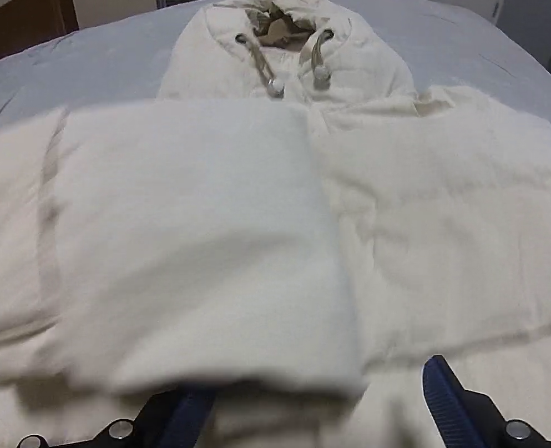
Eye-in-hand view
point (306, 101) vs point (413, 246) nearer camera = point (413, 246)
point (319, 131) depth = 23.1 centimetres
point (485, 85) depth (from camera) = 39.6 centimetres
nearest pick (point (90, 418), point (282, 87)) = point (90, 418)
Distance (point (282, 87), point (485, 85)) = 34.0 centimetres
point (443, 235) range from camera = 17.8 centimetres
dist point (443, 235) to point (90, 418) = 20.5 centimetres
